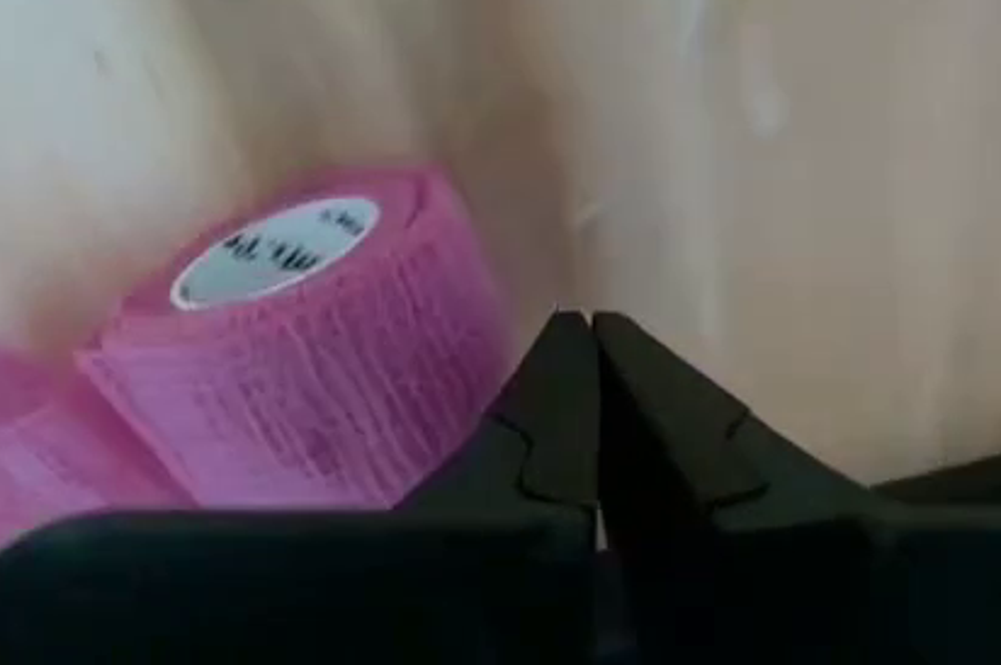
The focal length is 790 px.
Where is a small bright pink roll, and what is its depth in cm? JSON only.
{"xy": [295, 362], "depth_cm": 10.7}
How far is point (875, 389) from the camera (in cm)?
16.5
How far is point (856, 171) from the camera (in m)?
0.140
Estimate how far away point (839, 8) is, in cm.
12.6
